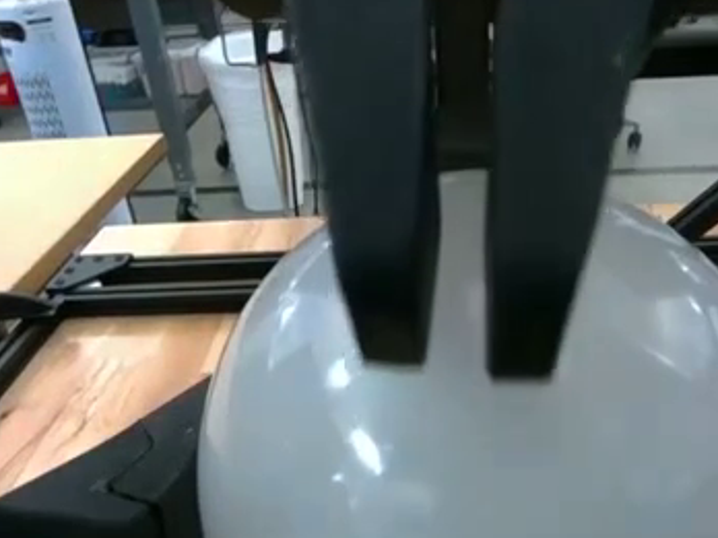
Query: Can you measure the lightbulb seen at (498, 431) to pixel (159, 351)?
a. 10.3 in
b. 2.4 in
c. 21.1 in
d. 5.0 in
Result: c
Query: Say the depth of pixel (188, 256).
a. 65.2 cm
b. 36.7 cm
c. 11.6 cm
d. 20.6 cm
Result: a
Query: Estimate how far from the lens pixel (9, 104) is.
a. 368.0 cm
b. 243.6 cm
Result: b
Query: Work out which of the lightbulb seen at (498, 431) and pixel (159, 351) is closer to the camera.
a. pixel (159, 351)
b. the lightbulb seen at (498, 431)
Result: b
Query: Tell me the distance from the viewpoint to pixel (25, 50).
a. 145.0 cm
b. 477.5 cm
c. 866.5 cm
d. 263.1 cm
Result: a
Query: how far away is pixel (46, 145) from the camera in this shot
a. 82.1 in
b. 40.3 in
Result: b
